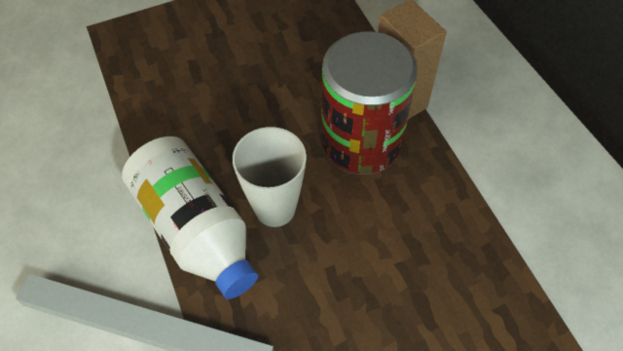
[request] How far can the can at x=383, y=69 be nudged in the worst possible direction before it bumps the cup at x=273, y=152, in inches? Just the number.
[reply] 1.5
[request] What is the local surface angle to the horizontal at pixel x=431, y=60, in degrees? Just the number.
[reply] 90
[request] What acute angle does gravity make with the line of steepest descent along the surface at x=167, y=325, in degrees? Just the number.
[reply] 90
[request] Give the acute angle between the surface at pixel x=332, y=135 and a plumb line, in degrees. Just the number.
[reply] 0
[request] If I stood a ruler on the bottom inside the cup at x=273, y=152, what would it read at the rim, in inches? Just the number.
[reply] 3.2
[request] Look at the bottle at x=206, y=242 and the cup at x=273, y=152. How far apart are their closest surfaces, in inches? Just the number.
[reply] 0.5
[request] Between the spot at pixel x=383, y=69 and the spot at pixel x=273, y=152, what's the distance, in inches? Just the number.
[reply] 4.3
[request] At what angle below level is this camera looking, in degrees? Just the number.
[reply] 59
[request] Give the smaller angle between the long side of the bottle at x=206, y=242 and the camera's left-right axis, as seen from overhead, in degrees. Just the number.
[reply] 54
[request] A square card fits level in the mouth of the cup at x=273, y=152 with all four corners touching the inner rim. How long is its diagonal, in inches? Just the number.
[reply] 2.1
